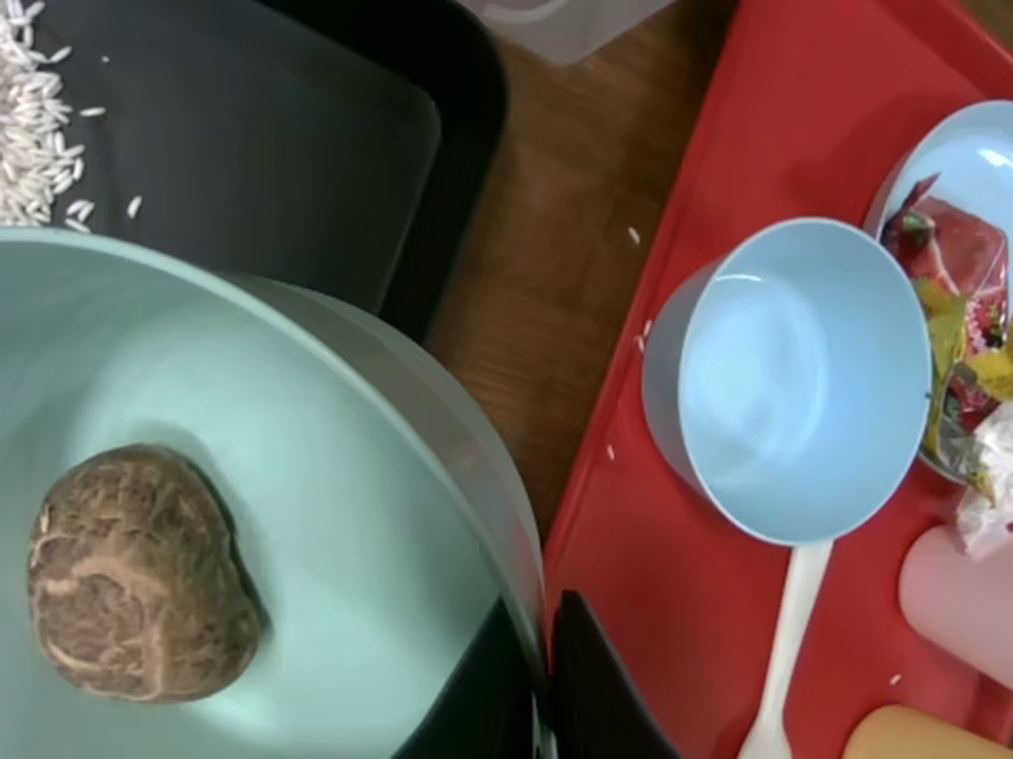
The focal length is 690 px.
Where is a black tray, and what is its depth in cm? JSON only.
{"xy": [300, 125], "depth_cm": 21.8}
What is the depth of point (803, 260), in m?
0.272
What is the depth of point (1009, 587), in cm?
28.4
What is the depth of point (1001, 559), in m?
0.295
